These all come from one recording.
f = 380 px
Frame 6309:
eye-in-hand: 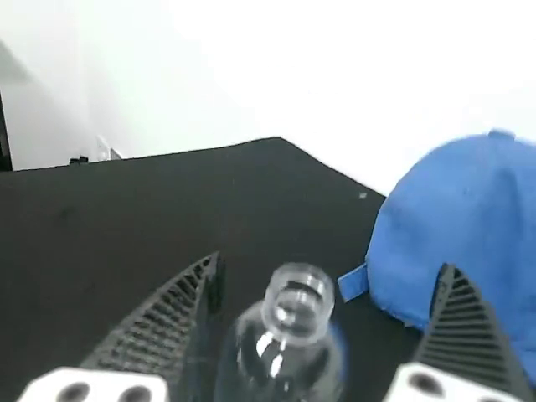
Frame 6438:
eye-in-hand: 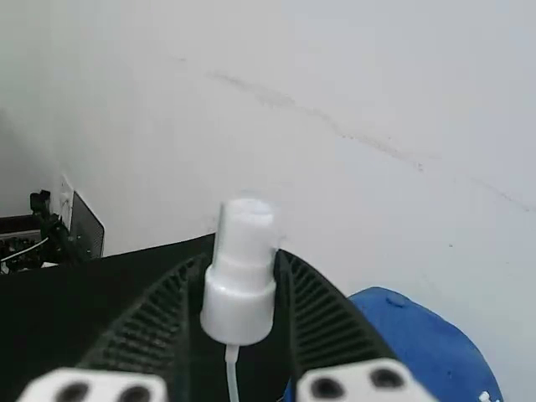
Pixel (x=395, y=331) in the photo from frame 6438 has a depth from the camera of 12.0 inches.
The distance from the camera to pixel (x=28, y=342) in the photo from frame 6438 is 14.1 inches.
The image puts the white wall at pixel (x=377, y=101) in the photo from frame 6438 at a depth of 17.6 inches.
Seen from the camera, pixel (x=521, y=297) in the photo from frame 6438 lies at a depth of 14.1 inches.
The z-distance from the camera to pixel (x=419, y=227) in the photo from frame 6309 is 9.6 inches.
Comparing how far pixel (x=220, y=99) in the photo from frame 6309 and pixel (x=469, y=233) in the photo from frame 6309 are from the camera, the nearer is pixel (x=469, y=233) in the photo from frame 6309.
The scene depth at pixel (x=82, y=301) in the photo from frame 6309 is 9.5 inches.
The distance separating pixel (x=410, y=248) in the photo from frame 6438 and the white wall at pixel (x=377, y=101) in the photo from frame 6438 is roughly 6.9 inches.
